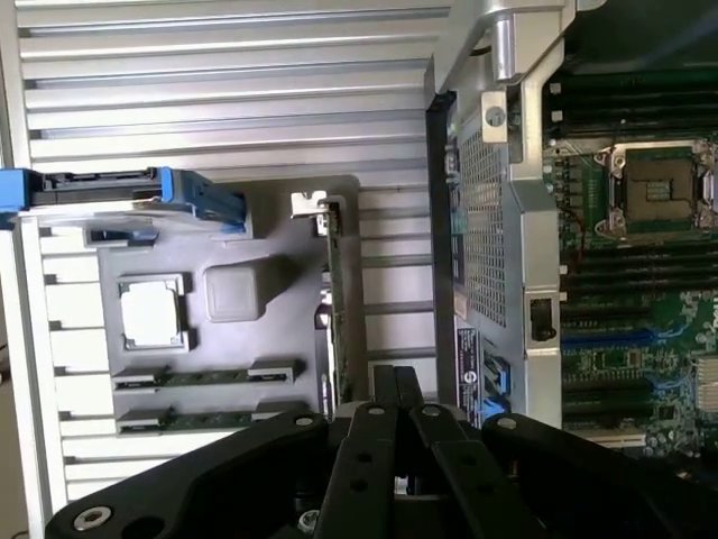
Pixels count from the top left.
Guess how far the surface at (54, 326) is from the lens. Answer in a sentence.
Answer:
The camera sees the surface at (54, 326) at a depth of 37.7cm.
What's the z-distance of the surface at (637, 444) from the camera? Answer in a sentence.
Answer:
The surface at (637, 444) lies at roughly 34.9cm from the camera.
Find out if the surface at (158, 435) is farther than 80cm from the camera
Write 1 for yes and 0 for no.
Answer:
0
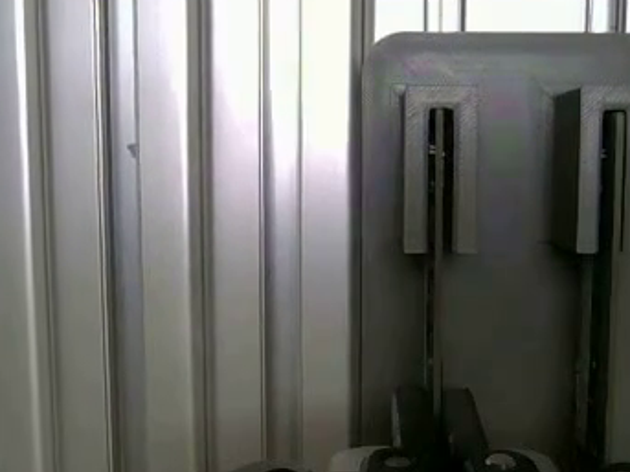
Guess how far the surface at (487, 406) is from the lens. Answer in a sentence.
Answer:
The camera sees the surface at (487, 406) at a depth of 17.6cm.
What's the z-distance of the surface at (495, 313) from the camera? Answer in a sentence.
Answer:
The surface at (495, 313) lies at roughly 17.4cm from the camera.
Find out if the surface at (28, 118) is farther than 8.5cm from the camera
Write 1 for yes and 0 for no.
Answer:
1
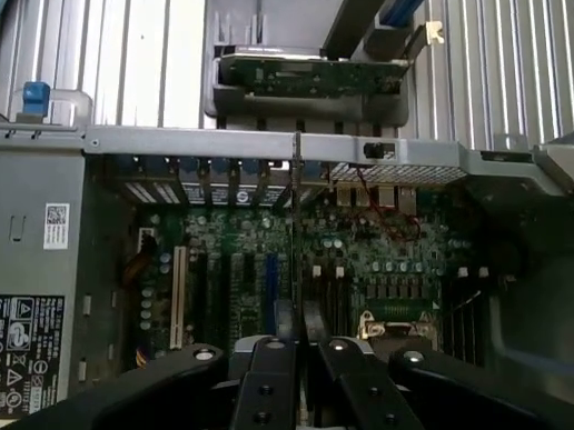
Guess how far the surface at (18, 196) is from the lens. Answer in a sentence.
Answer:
The camera sees the surface at (18, 196) at a depth of 23.3cm.
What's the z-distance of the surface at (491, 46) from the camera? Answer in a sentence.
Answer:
The surface at (491, 46) lies at roughly 49.0cm from the camera.
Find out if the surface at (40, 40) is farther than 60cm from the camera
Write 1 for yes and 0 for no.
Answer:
0
